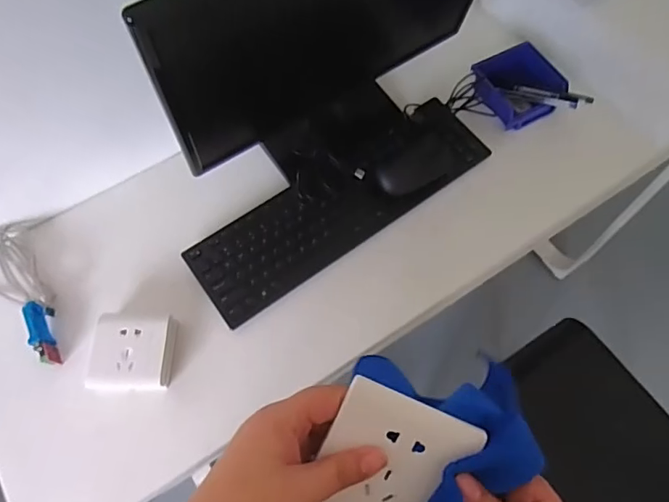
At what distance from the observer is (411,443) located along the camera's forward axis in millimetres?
303

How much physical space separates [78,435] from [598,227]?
1248 mm

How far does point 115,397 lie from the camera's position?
604 millimetres

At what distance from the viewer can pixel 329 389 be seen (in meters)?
0.31

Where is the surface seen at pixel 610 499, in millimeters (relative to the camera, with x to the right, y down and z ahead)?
(482, 434, 879)

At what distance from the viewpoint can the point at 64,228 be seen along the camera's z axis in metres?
0.70

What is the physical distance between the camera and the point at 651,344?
1.70 meters

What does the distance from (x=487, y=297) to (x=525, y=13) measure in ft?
2.56

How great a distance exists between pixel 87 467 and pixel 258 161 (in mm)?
442

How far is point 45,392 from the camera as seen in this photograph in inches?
23.60

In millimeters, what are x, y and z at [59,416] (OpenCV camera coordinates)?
(-328, 197, 599)

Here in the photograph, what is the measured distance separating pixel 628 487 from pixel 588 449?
0.08 m

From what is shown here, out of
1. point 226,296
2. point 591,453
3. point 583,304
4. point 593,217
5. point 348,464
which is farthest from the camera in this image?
point 583,304

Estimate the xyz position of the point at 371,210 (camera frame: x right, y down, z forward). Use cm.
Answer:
(5.0, -5.5, 68.3)

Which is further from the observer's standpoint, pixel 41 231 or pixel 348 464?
pixel 41 231

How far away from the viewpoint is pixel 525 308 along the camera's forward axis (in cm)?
143.8

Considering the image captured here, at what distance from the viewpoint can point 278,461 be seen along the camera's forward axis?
283 mm

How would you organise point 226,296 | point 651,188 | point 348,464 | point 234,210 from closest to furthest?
point 348,464 < point 226,296 < point 234,210 < point 651,188

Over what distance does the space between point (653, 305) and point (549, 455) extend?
1039 millimetres

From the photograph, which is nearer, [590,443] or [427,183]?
[427,183]

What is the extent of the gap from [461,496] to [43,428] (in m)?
0.51

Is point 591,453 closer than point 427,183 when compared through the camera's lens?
No

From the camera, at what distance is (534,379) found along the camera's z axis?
1020mm
